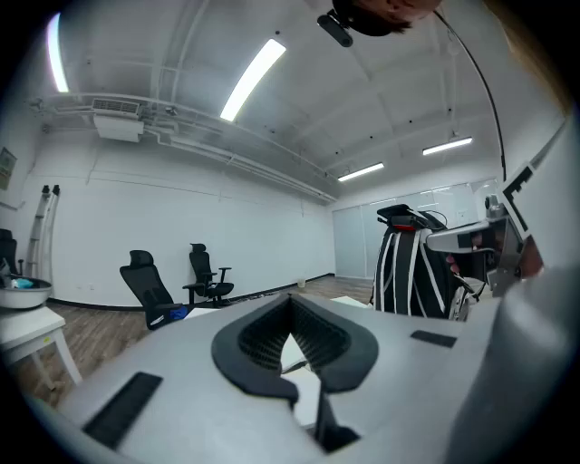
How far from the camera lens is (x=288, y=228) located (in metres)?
3.672

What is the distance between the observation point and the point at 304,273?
12.757 feet

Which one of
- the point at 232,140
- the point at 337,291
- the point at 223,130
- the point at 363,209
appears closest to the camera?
the point at 223,130

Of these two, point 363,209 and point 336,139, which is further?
point 363,209

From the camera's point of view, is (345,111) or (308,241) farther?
(308,241)

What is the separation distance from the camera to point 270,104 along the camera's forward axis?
2.067 meters

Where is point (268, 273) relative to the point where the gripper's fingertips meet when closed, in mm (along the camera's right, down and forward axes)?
(-469, 958, 2973)

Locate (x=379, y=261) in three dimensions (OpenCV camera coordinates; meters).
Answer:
(0.300, 0.105, 0.399)

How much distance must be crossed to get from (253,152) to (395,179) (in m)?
4.035

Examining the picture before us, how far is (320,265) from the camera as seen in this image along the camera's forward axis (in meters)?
4.451

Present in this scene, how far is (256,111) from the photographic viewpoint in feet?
7.198

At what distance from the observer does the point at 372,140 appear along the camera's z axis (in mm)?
2870

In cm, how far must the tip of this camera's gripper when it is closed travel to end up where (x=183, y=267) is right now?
259.8

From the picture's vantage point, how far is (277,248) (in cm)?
334.6

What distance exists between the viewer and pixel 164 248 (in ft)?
5.741

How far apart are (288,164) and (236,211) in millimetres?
2036

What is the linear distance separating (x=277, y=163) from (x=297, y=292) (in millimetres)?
3288

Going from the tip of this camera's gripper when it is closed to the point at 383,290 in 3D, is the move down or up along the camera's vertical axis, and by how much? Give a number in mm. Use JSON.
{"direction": "down", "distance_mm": 138}

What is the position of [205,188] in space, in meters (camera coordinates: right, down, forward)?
(-1.579, -0.794, 2.312)

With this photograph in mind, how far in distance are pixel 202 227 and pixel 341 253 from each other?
419.2cm

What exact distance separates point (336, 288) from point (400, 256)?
3354 millimetres

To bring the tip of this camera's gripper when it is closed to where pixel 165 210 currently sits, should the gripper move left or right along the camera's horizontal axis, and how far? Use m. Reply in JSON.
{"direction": "left", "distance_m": 2.043}

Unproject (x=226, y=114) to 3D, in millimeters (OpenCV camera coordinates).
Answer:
(-806, -1492, 1369)

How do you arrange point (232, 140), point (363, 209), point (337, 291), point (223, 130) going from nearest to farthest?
point (223, 130) < point (232, 140) < point (337, 291) < point (363, 209)

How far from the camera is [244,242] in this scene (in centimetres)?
276.9

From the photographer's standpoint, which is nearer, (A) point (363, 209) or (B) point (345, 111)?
(B) point (345, 111)

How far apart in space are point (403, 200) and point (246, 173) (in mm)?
4253
